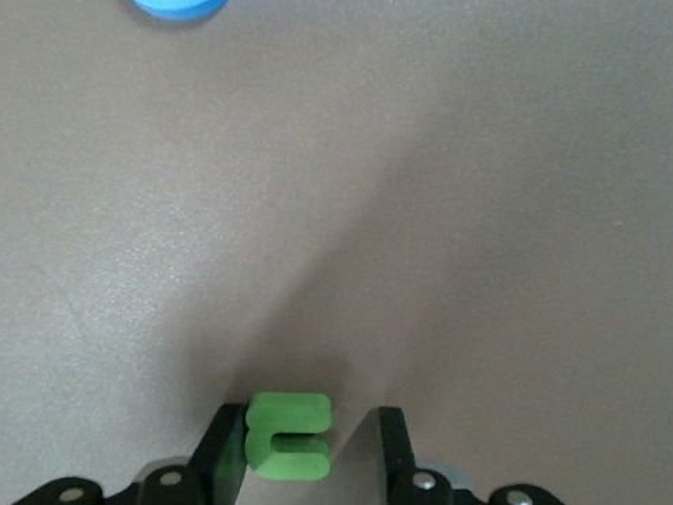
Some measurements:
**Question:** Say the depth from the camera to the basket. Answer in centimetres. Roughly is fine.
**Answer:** I'd need a view that shows the basket, and this one doesn't.

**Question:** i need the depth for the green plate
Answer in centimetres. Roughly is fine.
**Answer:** I can't find the green plate in this picture.

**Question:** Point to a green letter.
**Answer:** (290, 436)

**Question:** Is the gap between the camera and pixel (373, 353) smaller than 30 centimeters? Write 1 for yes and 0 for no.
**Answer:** 1

